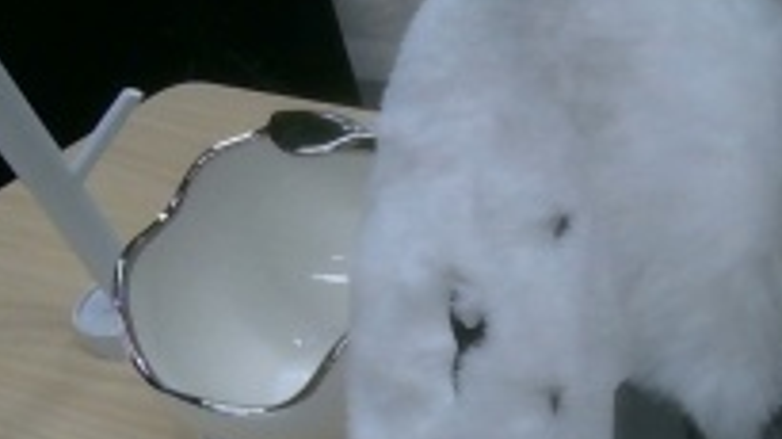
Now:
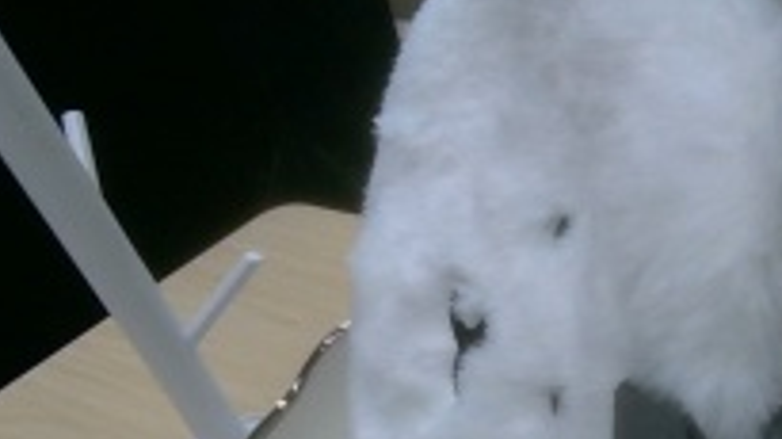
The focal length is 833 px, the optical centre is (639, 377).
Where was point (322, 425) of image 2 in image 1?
[200, 239]
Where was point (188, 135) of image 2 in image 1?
[92, 32]
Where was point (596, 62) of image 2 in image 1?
moved
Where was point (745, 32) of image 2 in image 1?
moved
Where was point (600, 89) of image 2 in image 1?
moved
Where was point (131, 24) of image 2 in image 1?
out of view
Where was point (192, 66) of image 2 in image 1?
out of view
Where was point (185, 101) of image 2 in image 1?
out of view
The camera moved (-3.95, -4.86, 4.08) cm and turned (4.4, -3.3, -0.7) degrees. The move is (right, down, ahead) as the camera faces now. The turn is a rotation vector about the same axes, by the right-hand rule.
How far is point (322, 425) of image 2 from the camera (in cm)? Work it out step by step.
In image 1: (200, 239)
Lens distortion: small
Without the rotation = (200, 239) rotated by (-4.4, 3.3, 0.7) degrees = (265, 302)
Disparity in y = 302 - 425 = -123 px
Pixels from centre = 302 - 377 = -75 px
Depth = (focal length * move down - pixels from centre * move ahead) / disparity = (833 * (-4.86) - (-75) * 4.08) / (-123) = (-4048.38 - (-306)) / (-123) = -3742.38 / (-123) = 30.4 cm
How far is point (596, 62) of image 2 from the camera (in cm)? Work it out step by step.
In image 1: it moved, so can't triangulate
Depth by eye ≈ 10.6 cm
